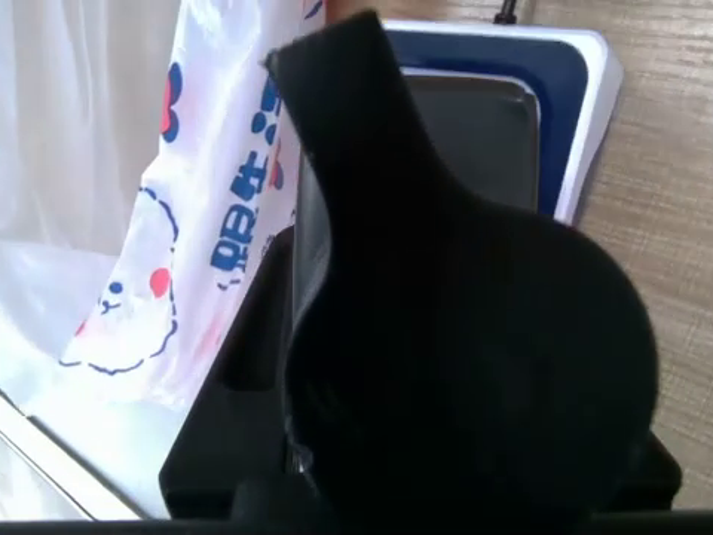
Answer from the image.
Locate the bag with one point. If it isn't there, say "can't see it".
(88, 223)
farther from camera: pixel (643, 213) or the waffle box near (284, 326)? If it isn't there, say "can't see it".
can't see it
Tell me the distance from the camera to pixel (8, 226).
approx. 26.8 cm
